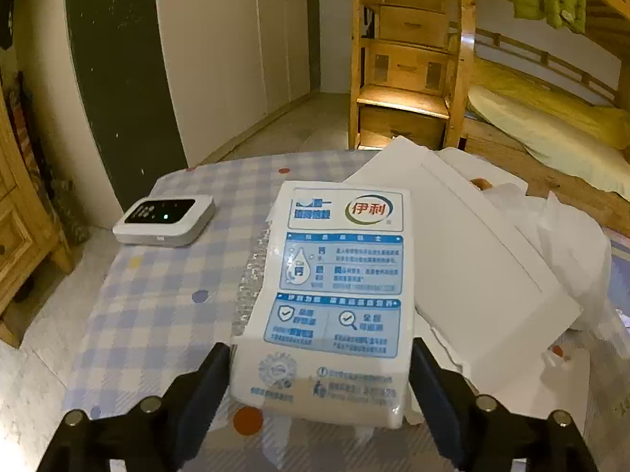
Question: open gripper how much for the white pack at [322, 350]? In millimeters, please.
Answer: 64

Question: What depth does the camera see the white pack at [322, 350] at? In millimeters, please.
Answer: 106

